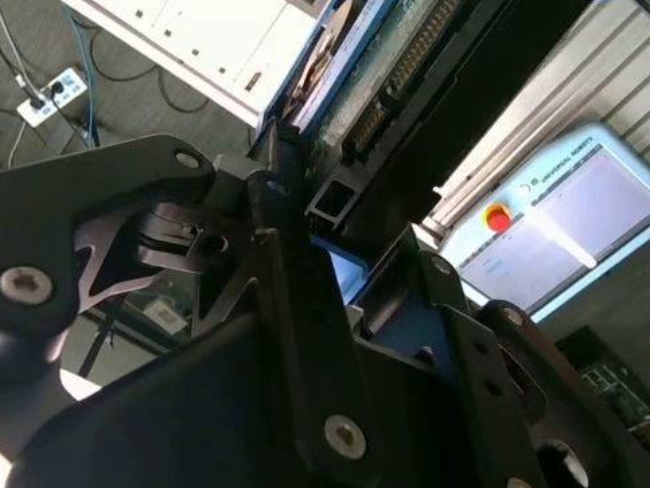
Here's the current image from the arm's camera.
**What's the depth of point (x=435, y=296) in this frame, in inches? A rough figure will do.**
Estimated at 5 in.

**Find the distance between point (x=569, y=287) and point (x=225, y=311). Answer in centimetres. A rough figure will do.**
Approximately 82 cm.

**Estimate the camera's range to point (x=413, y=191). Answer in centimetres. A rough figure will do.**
Maybe 12 cm.

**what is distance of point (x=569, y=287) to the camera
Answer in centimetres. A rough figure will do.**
The camera is 82 cm from point (x=569, y=287).

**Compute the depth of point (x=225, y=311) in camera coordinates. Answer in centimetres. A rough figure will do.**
The camera is 10 cm from point (x=225, y=311).

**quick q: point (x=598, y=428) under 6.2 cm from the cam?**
No.

